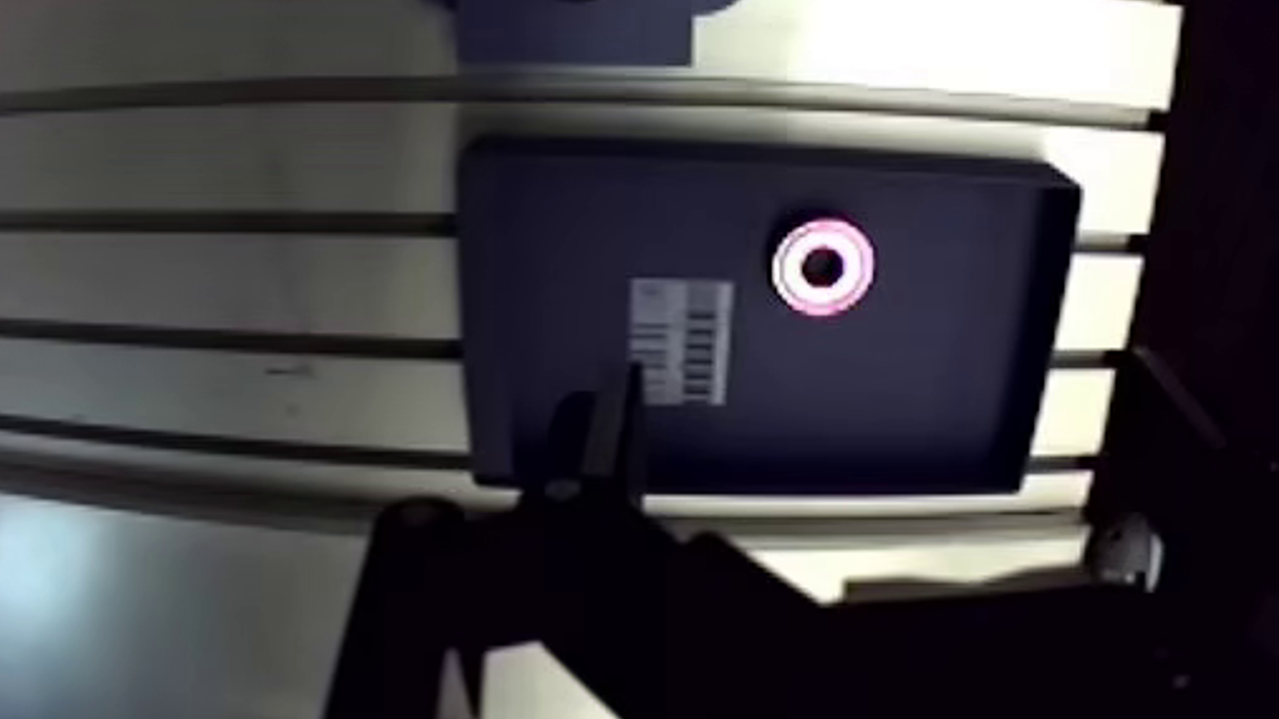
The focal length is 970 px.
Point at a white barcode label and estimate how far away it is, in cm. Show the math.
Pixel: (679, 306)
Edges: (628, 340), (726, 344)
Size in pixels = √((726 − 628)² + (344 − 340)²) = 98 px
Actual size ≈ 3.6 cm
Distance from the camera = focal length × actual size / size in pixels = 970 × 3.6 / 98 = 35.6 cm
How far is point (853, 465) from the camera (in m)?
0.38
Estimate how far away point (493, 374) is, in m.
0.33
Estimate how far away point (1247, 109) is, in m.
1.24
